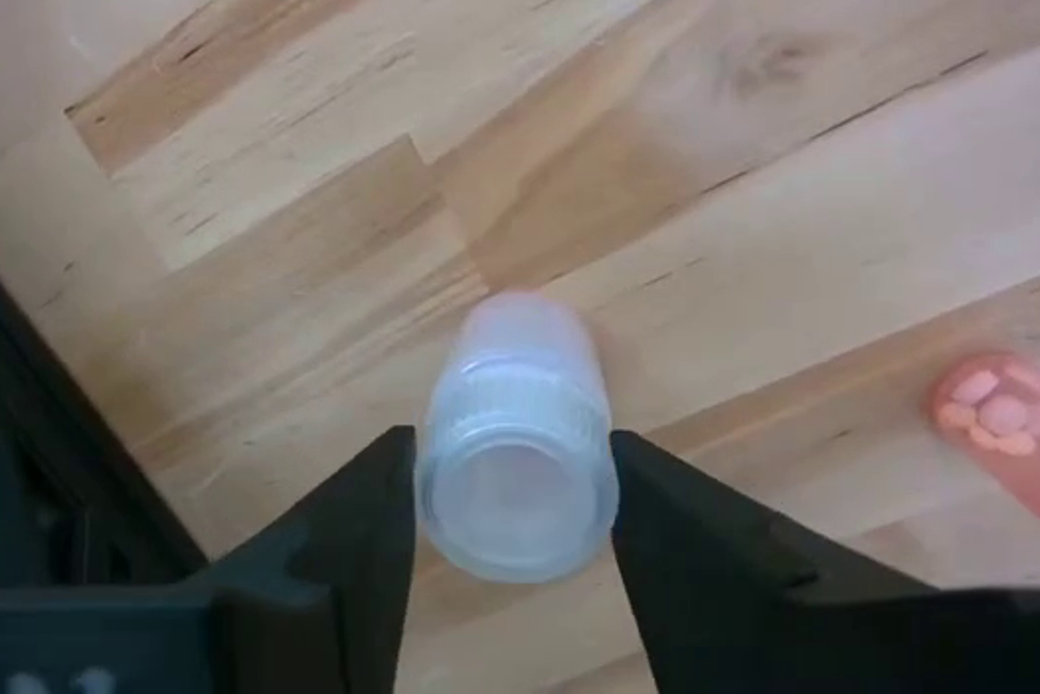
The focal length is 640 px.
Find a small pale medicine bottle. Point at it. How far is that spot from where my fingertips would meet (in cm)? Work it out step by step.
Where the fingertips would meet: pixel (513, 456), depth ≈ 11.0 cm
Small pale medicine bottle: pixel (517, 445), depth ≈ 9.6 cm
Forward = object depth - fingertip depth = 9.6 - 11.0 = -1.4 cm
Right of the fingertips ≈ -0.1 cm
Down from the fingertips ≈ -0.4 cm
Total distance = sqrt(forward^2 + right^2 + down^2) = sqrt((-1.4)^2 + (-0.1)^2 + (-0.4)^2) = 1.5 cm
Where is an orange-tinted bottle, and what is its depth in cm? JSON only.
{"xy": [1003, 406], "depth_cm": 14.1}
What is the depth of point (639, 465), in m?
0.090
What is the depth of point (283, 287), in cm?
15.4
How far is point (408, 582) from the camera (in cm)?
9.6
